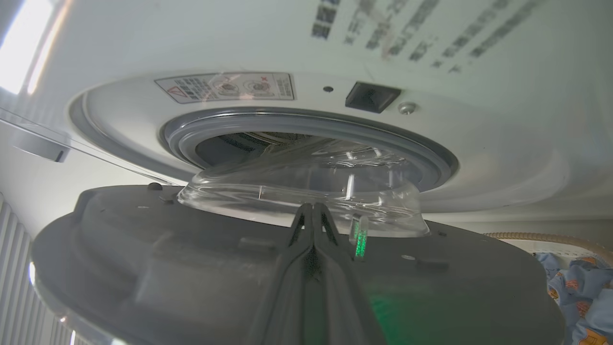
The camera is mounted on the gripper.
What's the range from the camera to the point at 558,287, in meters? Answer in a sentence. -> I'd say 0.346m.
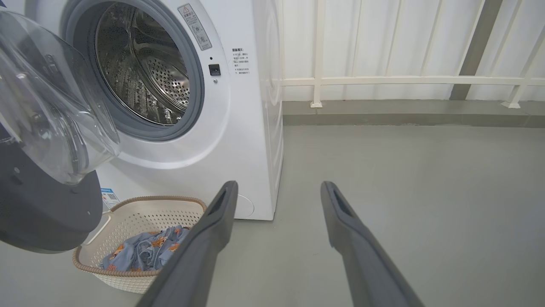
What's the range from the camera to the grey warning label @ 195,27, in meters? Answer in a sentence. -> I'd say 0.388m.
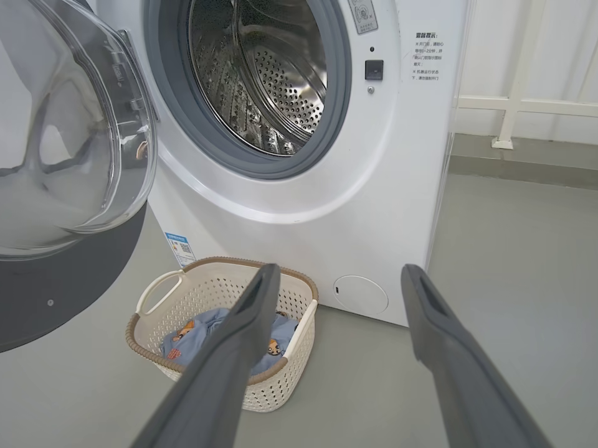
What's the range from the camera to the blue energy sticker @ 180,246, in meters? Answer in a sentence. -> I'd say 0.736m.
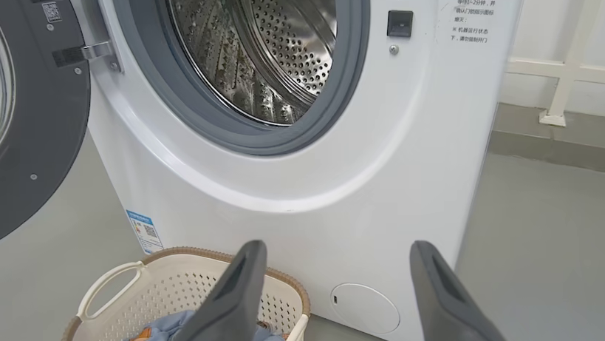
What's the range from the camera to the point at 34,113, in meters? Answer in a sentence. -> I'd say 0.444m.
